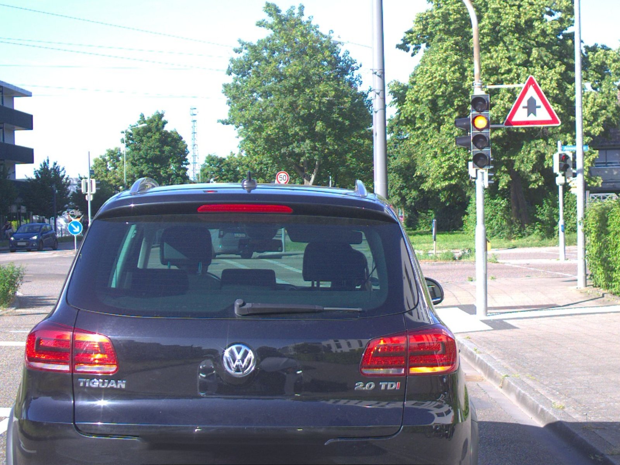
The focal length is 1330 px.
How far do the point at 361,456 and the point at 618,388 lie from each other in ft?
22.4

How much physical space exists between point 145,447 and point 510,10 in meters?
46.5

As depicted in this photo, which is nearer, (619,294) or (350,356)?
(350,356)

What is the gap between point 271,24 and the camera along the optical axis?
69.8m

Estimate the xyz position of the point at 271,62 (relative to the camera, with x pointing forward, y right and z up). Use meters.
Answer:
(69.17, -1.98, 8.81)

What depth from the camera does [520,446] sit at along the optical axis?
9.10 metres

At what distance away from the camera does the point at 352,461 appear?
4.62 metres

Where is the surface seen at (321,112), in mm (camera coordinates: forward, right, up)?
(67020, 563, 6040)

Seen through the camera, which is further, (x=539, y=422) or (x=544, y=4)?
(x=544, y=4)

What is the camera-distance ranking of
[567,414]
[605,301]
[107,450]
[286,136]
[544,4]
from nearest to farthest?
[107,450], [567,414], [605,301], [544,4], [286,136]

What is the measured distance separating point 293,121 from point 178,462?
205ft

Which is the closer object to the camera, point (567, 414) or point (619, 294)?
point (567, 414)

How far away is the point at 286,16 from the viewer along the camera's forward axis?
67.7 m

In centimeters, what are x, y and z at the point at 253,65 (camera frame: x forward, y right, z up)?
(6852, -291, 855)

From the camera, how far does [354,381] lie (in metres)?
4.67

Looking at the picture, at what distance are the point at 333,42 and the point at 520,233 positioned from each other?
18359mm

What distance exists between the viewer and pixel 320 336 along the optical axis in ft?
15.3

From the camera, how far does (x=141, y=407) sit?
15.3ft

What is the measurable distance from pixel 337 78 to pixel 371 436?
6236 cm

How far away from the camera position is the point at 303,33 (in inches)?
2618

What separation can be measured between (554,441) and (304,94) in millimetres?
57697

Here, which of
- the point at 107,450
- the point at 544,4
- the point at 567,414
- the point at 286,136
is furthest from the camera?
the point at 286,136

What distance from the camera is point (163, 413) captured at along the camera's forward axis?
15.4 ft
